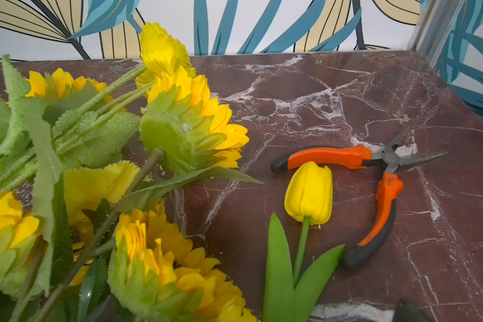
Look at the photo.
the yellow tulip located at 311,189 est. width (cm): 3.4
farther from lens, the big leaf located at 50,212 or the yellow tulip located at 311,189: yellow tulip
